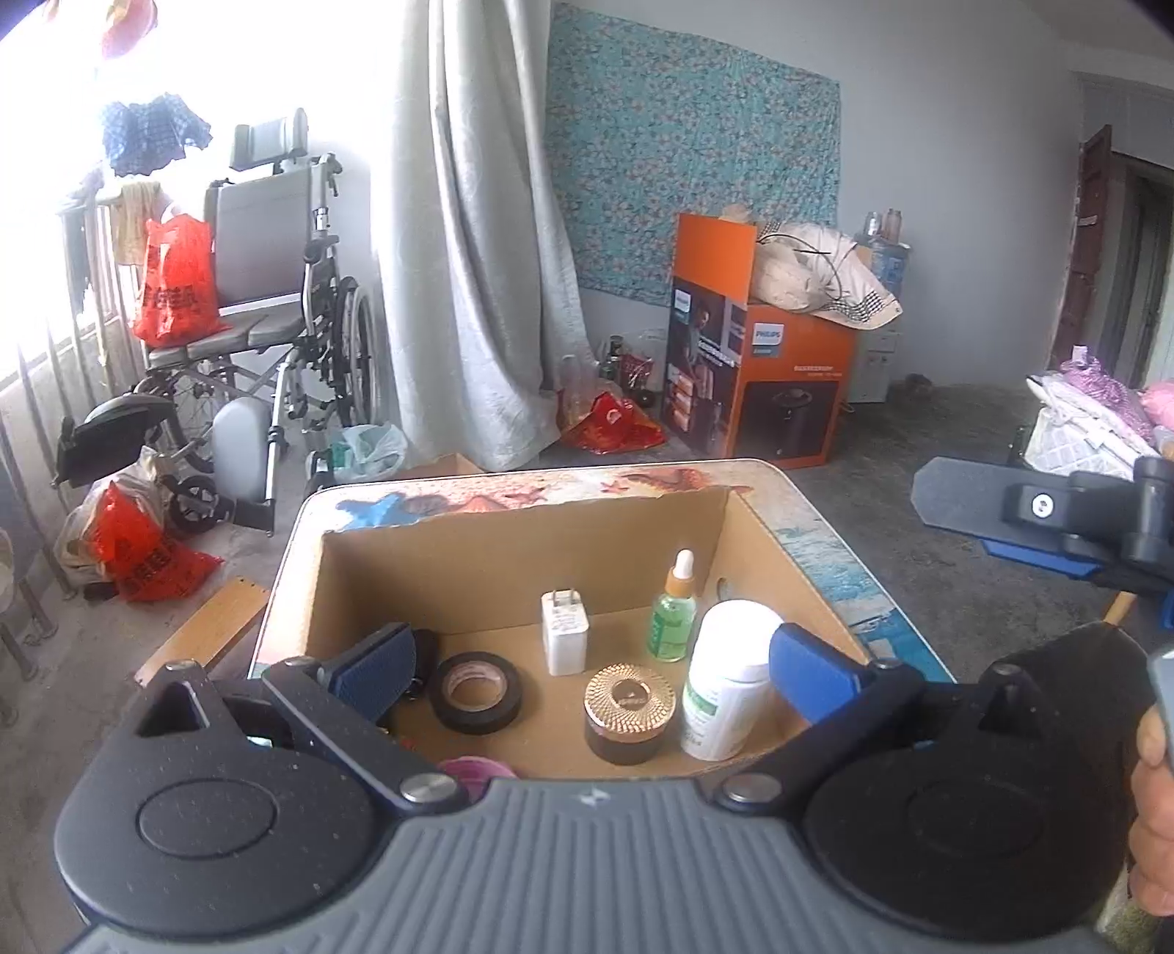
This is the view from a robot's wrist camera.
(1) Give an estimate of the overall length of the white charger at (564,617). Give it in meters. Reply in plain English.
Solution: The longest visible dimension of the white charger at (564,617) is 0.064 meters.
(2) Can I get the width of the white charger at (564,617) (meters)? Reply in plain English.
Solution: The white charger at (564,617) measures 0.032 meters across.
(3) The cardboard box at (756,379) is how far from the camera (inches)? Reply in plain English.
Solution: In this image, the depth of the cardboard box at (756,379) is roughly 57.5 inches.
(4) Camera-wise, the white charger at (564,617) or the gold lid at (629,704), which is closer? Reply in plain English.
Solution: Out of the white charger at (564,617) and the gold lid at (629,704), closest to the camera is the gold lid.
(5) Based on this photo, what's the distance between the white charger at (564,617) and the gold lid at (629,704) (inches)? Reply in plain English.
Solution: distance from the white charger at (564,617) to the gold lid at (629,704) is roughly 3.4 inches
